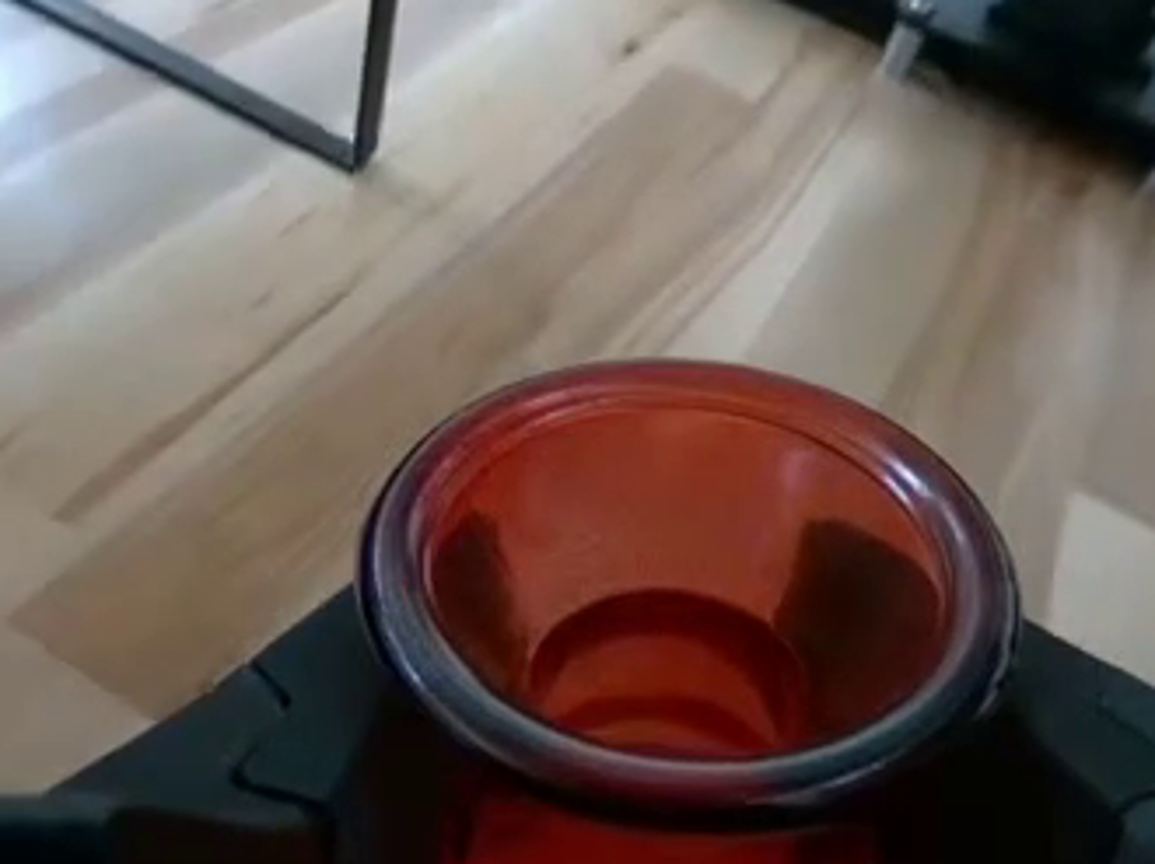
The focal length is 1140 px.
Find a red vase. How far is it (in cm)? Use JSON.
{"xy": [694, 585], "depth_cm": 9.6}
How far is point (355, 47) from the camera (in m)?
0.36
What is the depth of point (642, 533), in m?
0.10
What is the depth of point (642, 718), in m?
0.10
